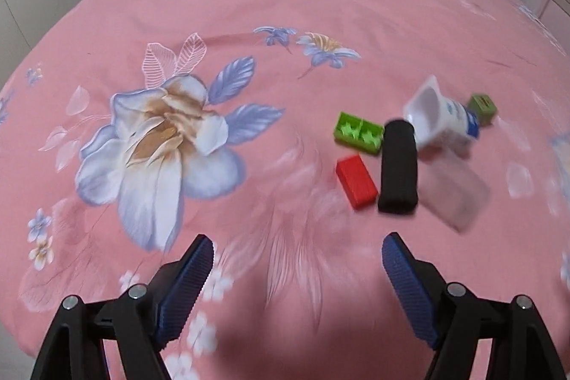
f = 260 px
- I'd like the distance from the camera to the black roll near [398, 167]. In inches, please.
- Approx. 7.9in
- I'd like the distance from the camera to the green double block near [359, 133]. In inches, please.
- Approx. 9.1in
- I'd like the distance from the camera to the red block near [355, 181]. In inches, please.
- Approx. 8.1in
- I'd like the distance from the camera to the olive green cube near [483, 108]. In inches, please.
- Approx. 9.6in
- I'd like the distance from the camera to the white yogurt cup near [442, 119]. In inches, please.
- Approx. 8.0in
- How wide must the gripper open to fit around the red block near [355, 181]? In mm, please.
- Approx. 24mm
